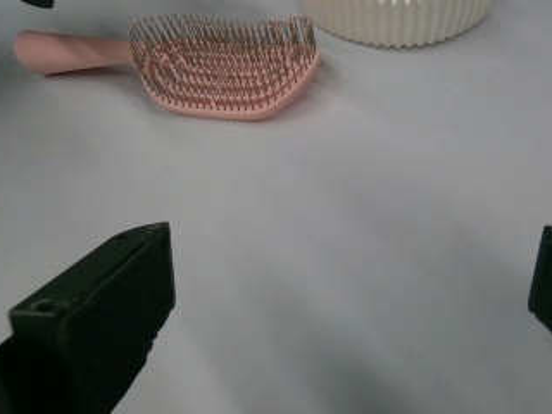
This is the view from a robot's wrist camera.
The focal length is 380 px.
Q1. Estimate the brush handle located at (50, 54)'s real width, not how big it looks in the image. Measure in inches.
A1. 0.9 inches

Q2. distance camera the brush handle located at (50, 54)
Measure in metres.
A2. 0.259 metres

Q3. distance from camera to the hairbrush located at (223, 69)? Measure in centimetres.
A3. 23.5 centimetres

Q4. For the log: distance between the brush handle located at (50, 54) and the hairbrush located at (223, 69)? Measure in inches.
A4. 5.1 inches

